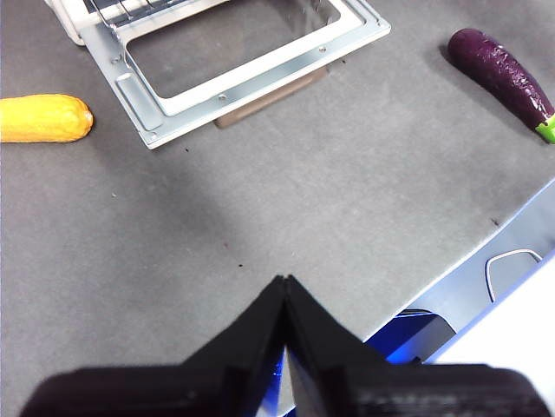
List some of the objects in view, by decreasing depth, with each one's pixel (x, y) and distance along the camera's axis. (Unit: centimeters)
- purple eggplant: [478, 55], 45.0 cm
- yellow squash: [54, 117], 37.0 cm

